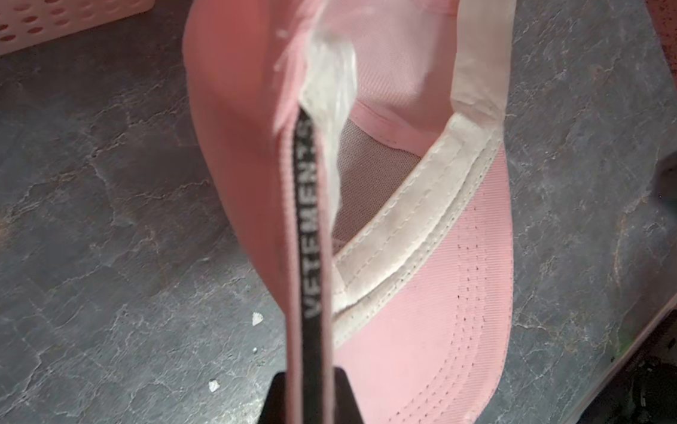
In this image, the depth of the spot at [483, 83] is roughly 19.9 cm.
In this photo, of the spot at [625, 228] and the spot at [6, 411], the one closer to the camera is the spot at [6, 411].
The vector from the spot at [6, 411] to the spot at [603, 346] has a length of 51.9 cm.
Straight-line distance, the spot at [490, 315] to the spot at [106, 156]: 24.2 cm.
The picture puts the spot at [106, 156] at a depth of 25.2 cm.
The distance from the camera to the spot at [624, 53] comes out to 50.0 cm.
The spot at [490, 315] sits 20.0 cm from the camera.
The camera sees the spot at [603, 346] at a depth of 46.2 cm.
